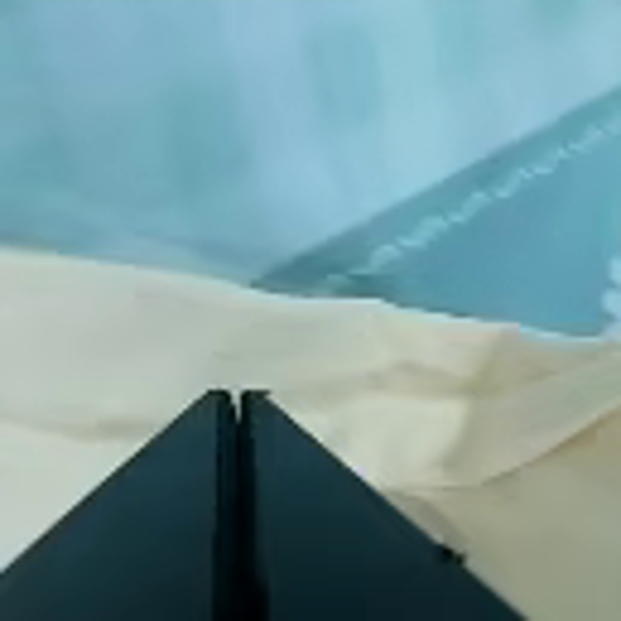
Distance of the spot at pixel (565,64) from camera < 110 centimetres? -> yes
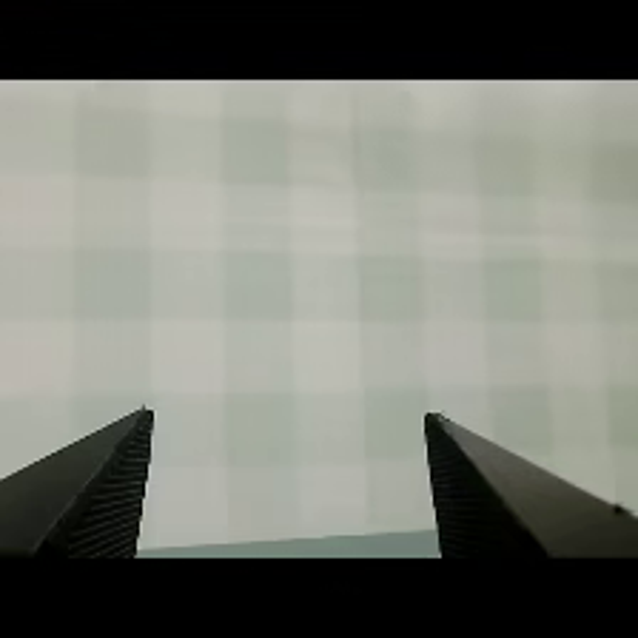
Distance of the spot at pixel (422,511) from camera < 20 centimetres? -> no
